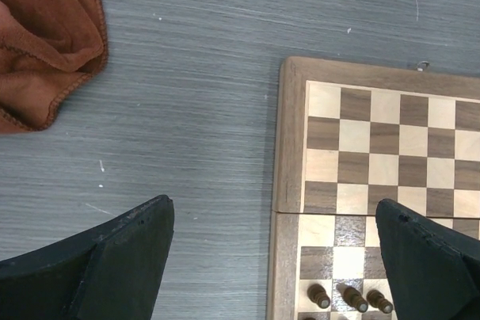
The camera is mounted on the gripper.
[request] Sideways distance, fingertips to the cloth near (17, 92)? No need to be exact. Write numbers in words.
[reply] twenty centimetres to the left
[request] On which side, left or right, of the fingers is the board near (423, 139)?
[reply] right
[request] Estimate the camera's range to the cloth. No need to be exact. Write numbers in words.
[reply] twenty-seven centimetres
